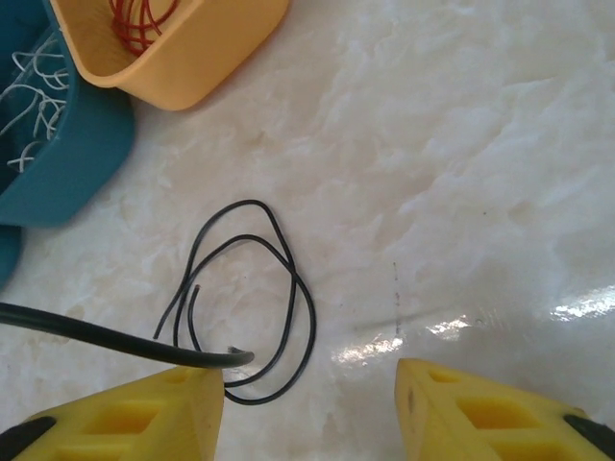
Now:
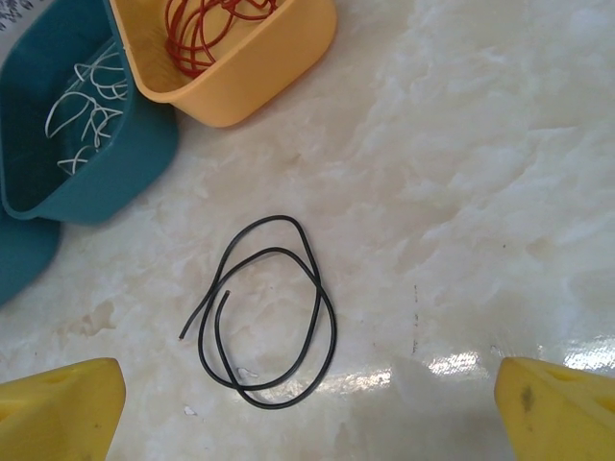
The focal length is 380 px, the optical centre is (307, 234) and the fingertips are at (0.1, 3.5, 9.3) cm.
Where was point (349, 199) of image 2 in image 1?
[318, 176]
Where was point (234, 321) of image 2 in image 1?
[210, 315]
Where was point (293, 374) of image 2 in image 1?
[274, 366]
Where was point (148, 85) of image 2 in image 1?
[91, 69]
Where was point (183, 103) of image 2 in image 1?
[130, 85]
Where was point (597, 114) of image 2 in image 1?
[574, 63]
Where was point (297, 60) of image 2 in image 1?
[251, 29]
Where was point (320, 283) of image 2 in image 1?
[295, 269]
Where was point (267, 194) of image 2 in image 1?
[233, 178]
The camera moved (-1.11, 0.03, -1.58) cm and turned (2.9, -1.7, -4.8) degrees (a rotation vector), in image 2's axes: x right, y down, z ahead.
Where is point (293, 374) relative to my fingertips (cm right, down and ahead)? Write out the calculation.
Same point in image 1: (274, 366)
Lens distortion: small
Without the rotation = (274, 366) rotated by (-2.9, 1.7, 4.8) degrees = (273, 385)
Parallax in x = 273 - 293 = -20 px
Pixels from centre = 273 - 307 = -34 px
Depth = (focal length * move right - pixels from centre * move ahead) / parallax = (380 * (-1.11) - (-34) * (-1.58)) / (-20) = (-421.8 - 53.72) / (-20) = -475.52 / (-20) = 23.8 cm
Right of the camera = (x - centre x) * depth / focal length = (293 - 307) * 23.8 / 380 = -0.9 cm
Down from the camera = (y - centre y) * depth / focal length = (374 - 234) * 23.8 / 380 = 8.8 cm
From the fingertips = (right, down, depth) - fingertips = (-0.9, 8.8, 23.8) - (0.1, 3.5, 9.3) = (-1.0, 5.3, 14.5) cm
Would the fingertips close on that exact spot? no
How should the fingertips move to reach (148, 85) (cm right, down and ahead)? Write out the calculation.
Same point in image 1: (91, 69)
Lens distortion: small
Without the rotation = (91, 69) rotated by (-2.9, 1.7, 4.8) degrees = (123, 77)
Parallax in x = 123 - 148 = -25 px
Pixels from centre = 123 - 307 = -184 px
Depth = (focal length * move right - pixels from centre * move ahead) / parallax = (380 * (-1.11) - (-184) * (-1.58)) / (-25) = (-421.8 - 290.72) / (-25) = -712.52 / (-25) = 28.5 cm
Right of the camera ~ -12.1 cm
Down from the camera ~ -11.3 cm
From the fingertips = (right, down, depth) - fingertips = (-12.1, -11.3, 28.5) - (0.1, 3.5, 9.3) = (-12.2, -14.8, 19.2) cm
Would the fingertips close on that exact spot? no
